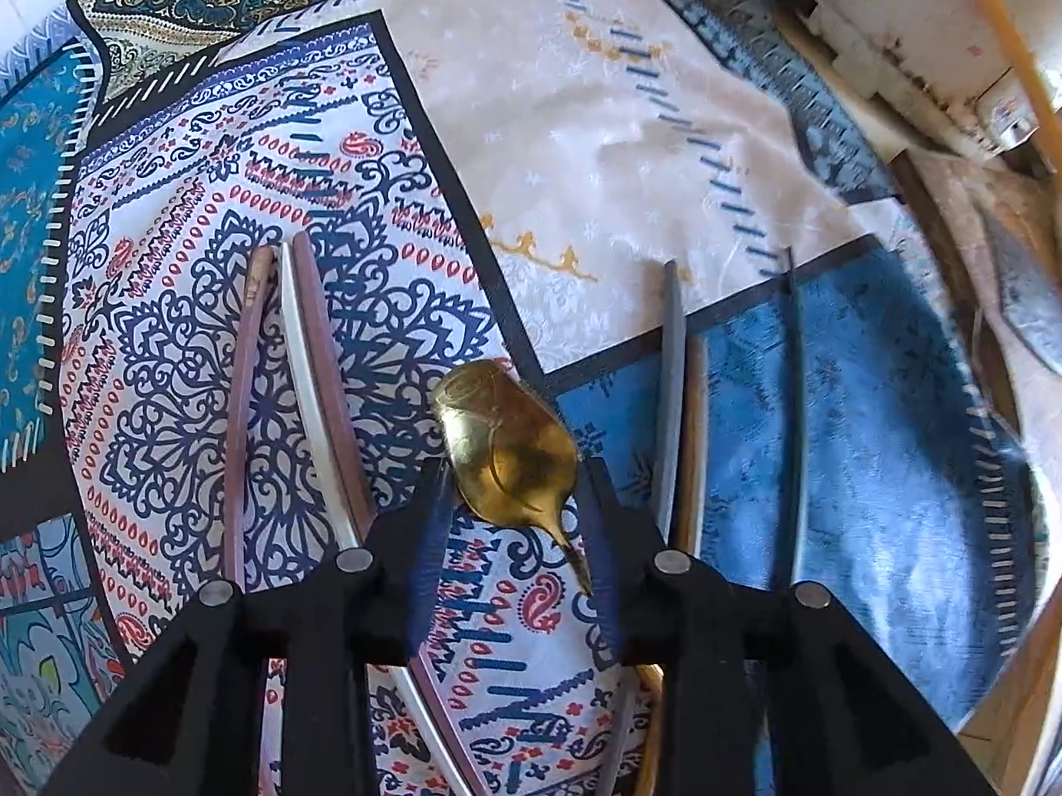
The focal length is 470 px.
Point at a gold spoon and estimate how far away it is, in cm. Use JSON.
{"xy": [510, 450], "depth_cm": 11.6}
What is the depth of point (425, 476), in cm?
10.8
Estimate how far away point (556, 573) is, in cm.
12.4
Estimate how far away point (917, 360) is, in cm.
15.3
